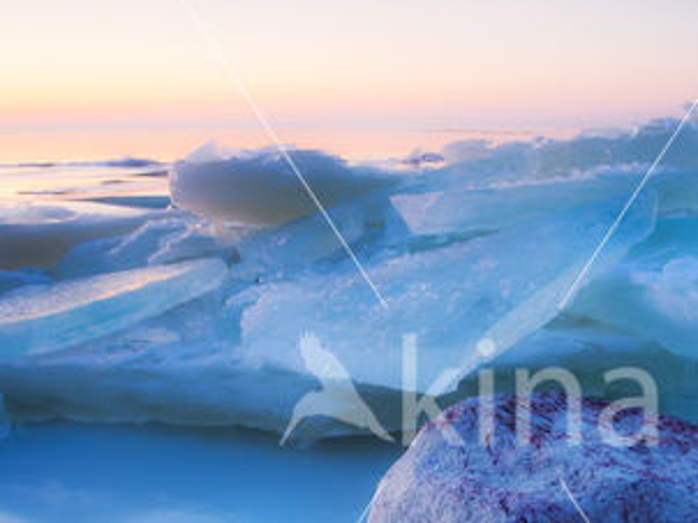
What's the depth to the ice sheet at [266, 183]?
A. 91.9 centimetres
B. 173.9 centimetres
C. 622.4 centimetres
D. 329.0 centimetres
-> D
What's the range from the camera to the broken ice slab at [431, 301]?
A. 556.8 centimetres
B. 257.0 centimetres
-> B
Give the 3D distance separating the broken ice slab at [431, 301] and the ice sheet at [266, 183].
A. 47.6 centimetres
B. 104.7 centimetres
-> B
